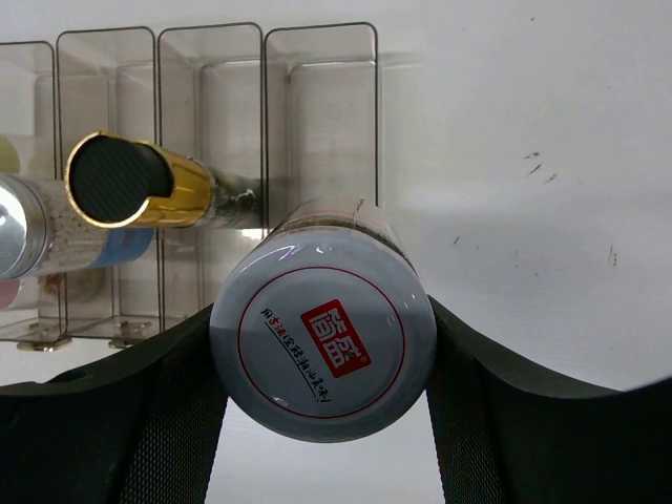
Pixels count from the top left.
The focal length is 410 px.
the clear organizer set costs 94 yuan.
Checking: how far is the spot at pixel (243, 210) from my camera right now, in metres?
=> approx. 0.295 m
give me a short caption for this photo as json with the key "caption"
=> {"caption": "a gripper holding a container above a white surface beside a clear organizer"}
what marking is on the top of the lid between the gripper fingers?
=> a red logo with white characters, inside a thin red ring
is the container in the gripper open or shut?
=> shut
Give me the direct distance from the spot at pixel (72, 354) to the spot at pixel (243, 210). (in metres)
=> approx. 0.233 m
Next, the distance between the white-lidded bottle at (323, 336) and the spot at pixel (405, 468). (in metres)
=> approx. 0.289 m
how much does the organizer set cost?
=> it costs 94 yuan.
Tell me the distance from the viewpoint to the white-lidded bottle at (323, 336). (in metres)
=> approx. 0.108 m
